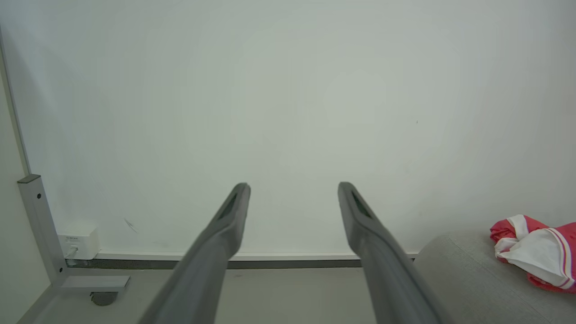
### Let me check the distance from the point at (374, 24) to the point at (519, 109). In inches, please. A rough figure will do. Return JSON.
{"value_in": 25}

### Out of the point at (419, 166) and the point at (274, 38), which is closer in? Return JSON.
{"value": "point at (274, 38)"}

### How far does the camera sit from the point at (425, 169) (inches)? A rough figure will do. Return JSON.
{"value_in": 30}

### The point at (519, 109) is how far from the camera (inches)? A rough figure will do. Return JSON.
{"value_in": 29}

### Not the pixel distance, the real one: how far is the point at (272, 245) from the point at (419, 166) (inches)? A rough figure will do. Return JSON.
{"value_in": 23}

### I'd like the distance from the camera to the point at (374, 24). In inches, please. A rough figure will do. Return JSON.
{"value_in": 22}

